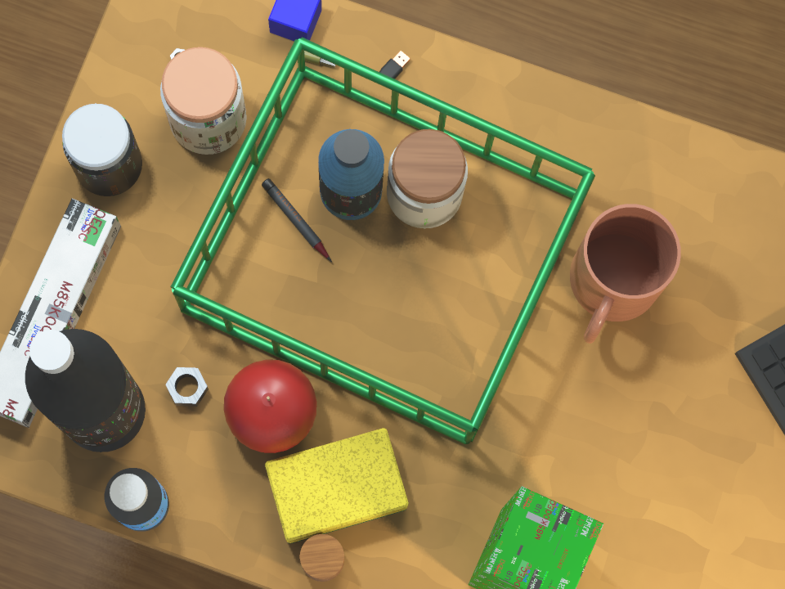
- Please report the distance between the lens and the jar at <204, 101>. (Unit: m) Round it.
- 1.6 meters
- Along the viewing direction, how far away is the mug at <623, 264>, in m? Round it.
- 1.7 meters
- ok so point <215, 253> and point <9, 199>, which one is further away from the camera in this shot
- point <9, 199>
